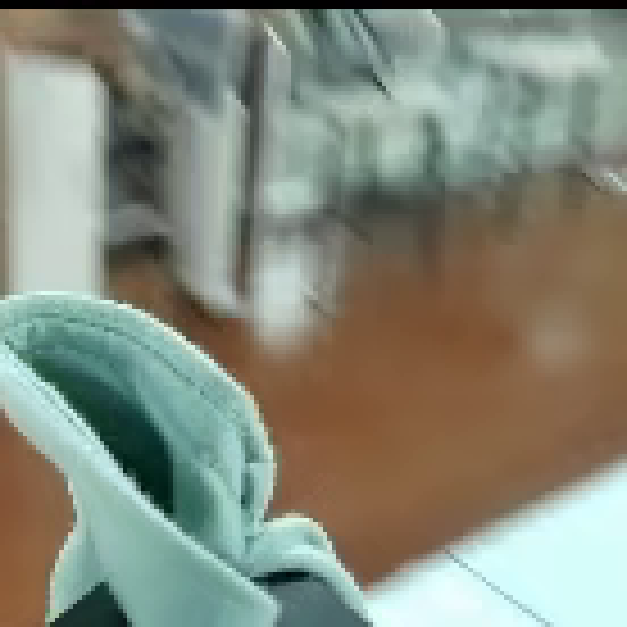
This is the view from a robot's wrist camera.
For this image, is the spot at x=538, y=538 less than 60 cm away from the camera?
No.
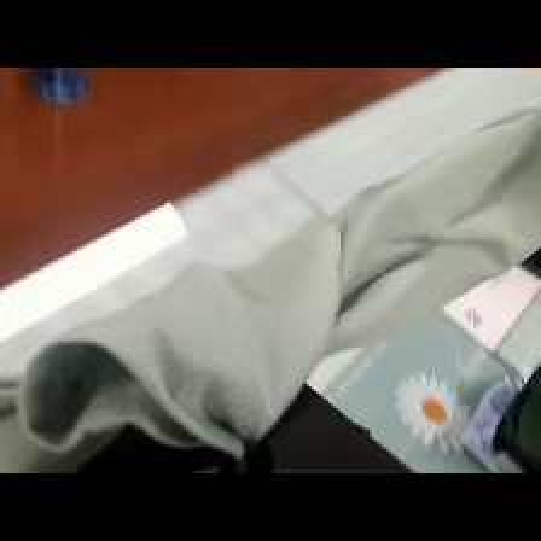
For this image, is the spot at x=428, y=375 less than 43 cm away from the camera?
No.
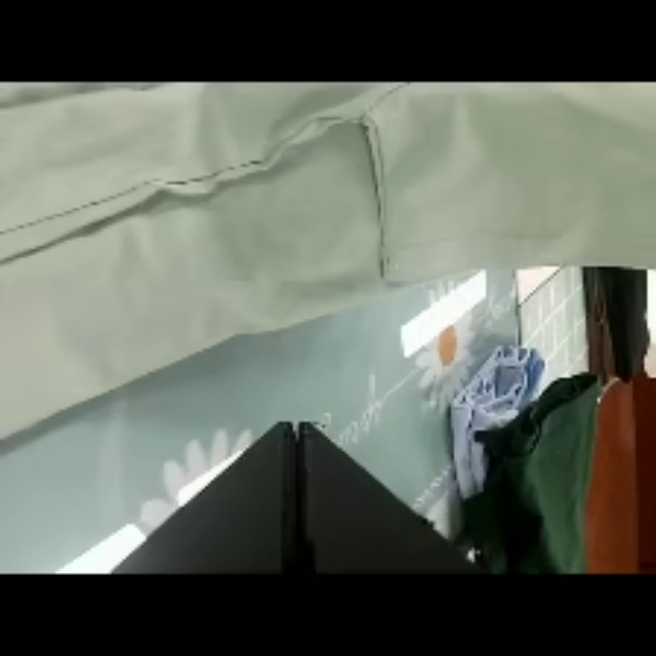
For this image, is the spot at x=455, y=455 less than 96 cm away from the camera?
Yes.
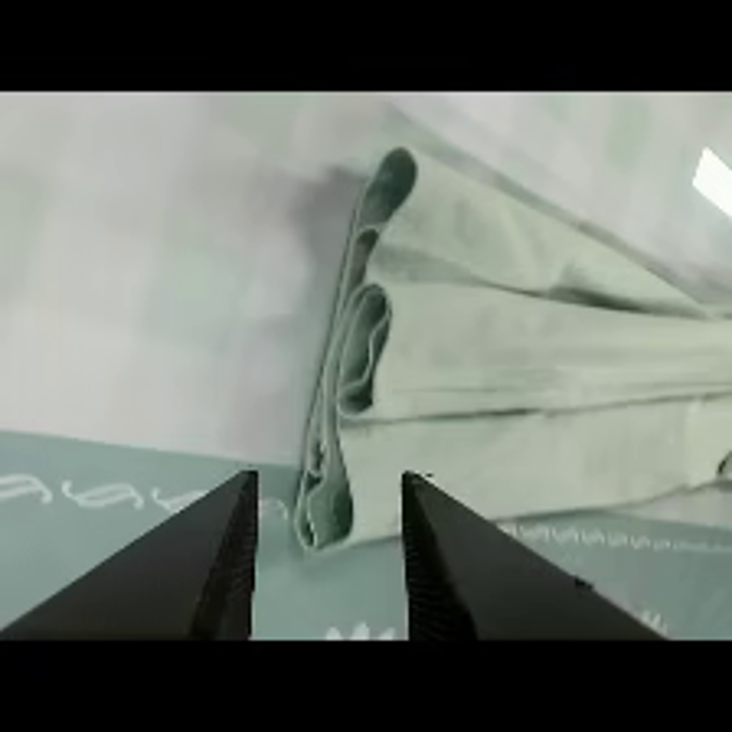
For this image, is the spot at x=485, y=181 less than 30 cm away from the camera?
No.
